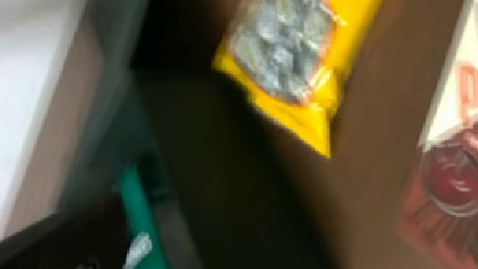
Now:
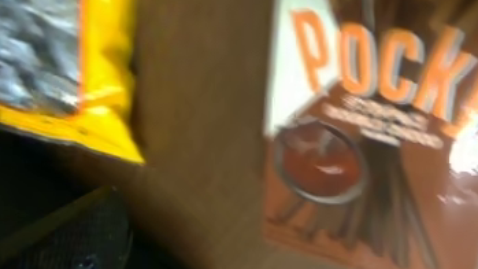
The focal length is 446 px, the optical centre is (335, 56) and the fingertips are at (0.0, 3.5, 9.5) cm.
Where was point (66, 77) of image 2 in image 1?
[305, 81]
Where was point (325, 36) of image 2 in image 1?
out of view
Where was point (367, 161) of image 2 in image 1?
out of view
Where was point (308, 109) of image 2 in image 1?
[455, 135]
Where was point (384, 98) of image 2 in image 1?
out of view
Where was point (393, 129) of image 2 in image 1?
out of view
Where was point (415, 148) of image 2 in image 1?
out of view
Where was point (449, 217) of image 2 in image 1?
out of view
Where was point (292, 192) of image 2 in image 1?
[428, 198]
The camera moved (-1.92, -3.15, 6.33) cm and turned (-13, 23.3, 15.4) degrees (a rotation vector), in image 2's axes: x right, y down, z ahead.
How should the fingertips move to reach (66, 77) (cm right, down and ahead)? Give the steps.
Match in image 1: (305, 81)
Lens distortion: small
Without the rotation = (305, 81) rotated by (13, -23.3, -15.4) degrees = (101, 11)
Parallax in y = 11 - 77 = -66 px
Pixels from centre = 11 - 56 = -45 px
Depth = (focal length * move down - pixels from centre * move ahead) / parallax = (446 * (-3.15) - (-45) * 6.33) / (-66) = (-1404.9 - (-284.85)) / (-66) = -1120.05 / (-66) = 17.0 cm
Right of the camera = (x - centre x) * depth / focal length = (66 - 335) * 17.0 / 446 = -10.3 cm
Down from the camera = (y - centre y) * depth / focal length = (77 - 56) * 17.0 / 446 = 0.8 cm
From the fingertips = (right, down, depth) - fingertips = (-10.3, 0.8, 17.0) - (0.0, 3.5, 9.5) = (-10.3, -2.7, 7.5) cm
Between the fingers? no
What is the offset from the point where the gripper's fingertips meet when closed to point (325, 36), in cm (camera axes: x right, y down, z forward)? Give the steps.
Match in image 1: out of view, so can't triangulate
Estimated depth: about 12.9 cm
Right of the camera = (x - centre x) * depth / focal length = (325 - 335) * 12.9 / 446 = -0.3 cm
Down from the camera = (y - centre y) * depth / focal length = (36 - 56) * 12.9 / 446 = -0.6 cm
From the fingertips = (right, down, depth) - fingertips = (-0.3, -0.6, 12.9) - (0.0, 3.5, 9.5) = (-0.3, -4.1, 3.4) cm
Between the fingers? no
